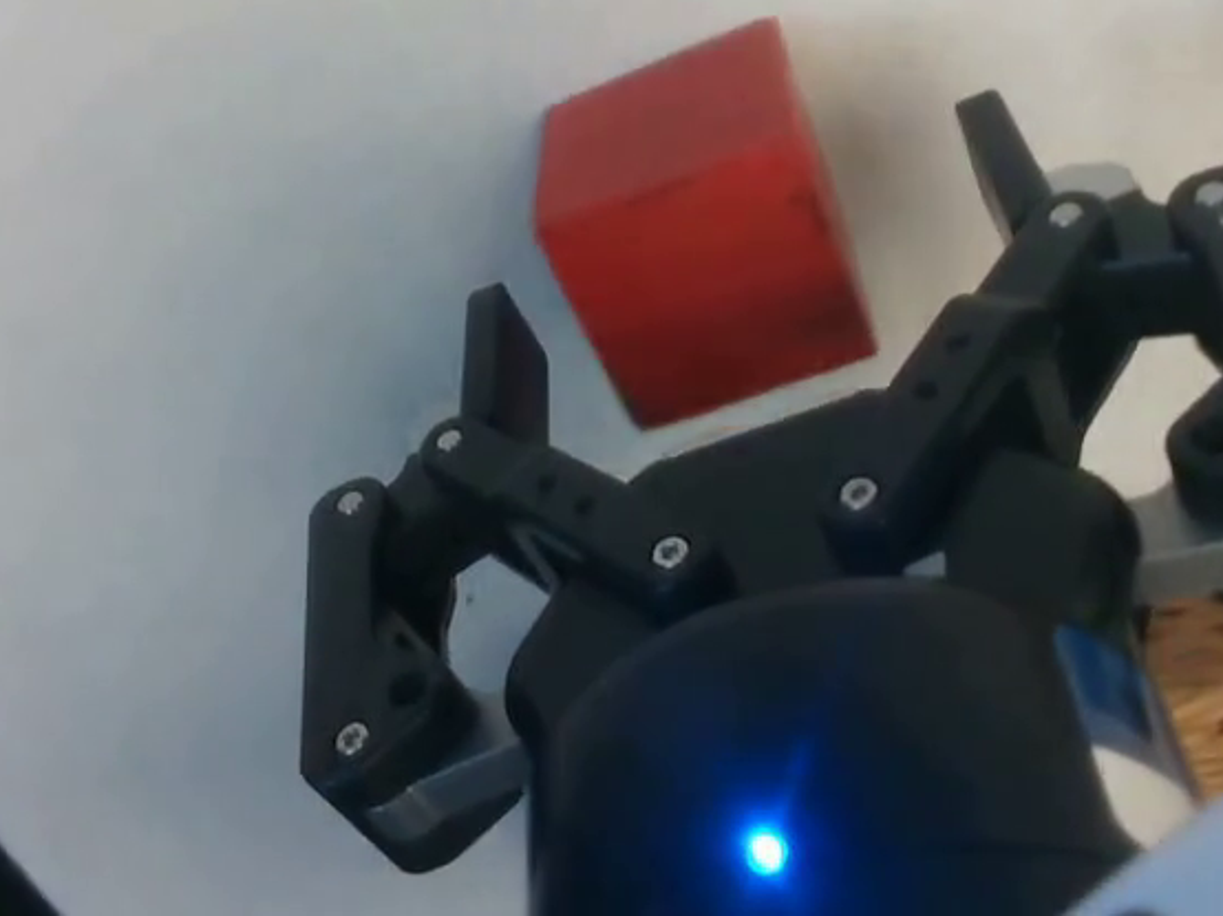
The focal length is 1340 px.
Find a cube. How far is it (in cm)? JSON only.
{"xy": [703, 221], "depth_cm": 22.7}
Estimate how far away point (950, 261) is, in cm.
28.7
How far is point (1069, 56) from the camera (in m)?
0.259
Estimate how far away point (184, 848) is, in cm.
42.3
